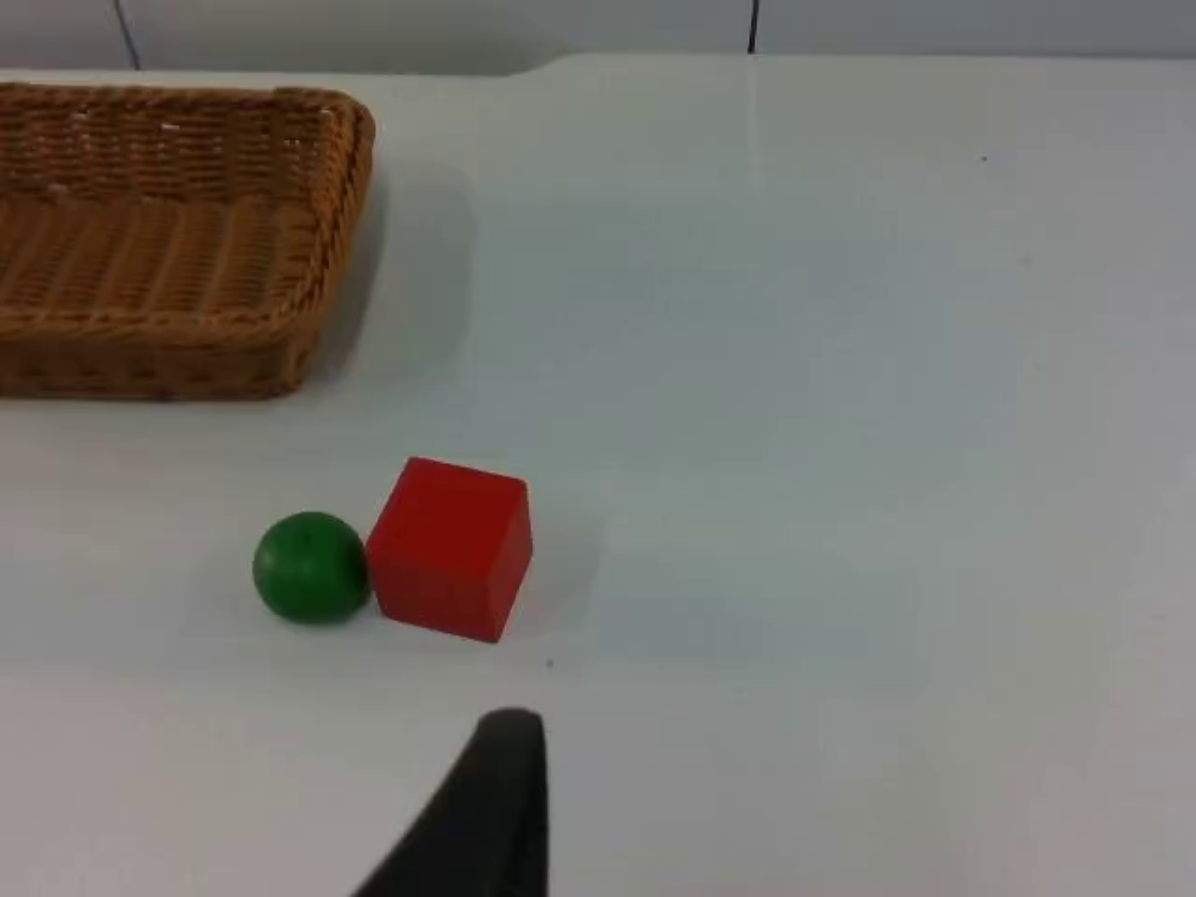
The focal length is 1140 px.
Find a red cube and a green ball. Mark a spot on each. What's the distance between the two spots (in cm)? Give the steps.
Red cube: pixel (451, 541), depth ~ 42.7 cm
Green ball: pixel (309, 559), depth ~ 43.3 cm
Difference in the image plane ~ 5.5 cm
Depth difference = 43.3 - 42.7 = 0.6 cm
Straight-line distance = sqrt(difference in the image plane**2 + depth difference**2) = sqrt(5.5**2 + 0.6**2) = 5.5 cm
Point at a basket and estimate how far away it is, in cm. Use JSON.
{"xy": [176, 223], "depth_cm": 61.1}
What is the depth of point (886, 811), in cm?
41.1
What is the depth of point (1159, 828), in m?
0.407
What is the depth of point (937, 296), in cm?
58.8
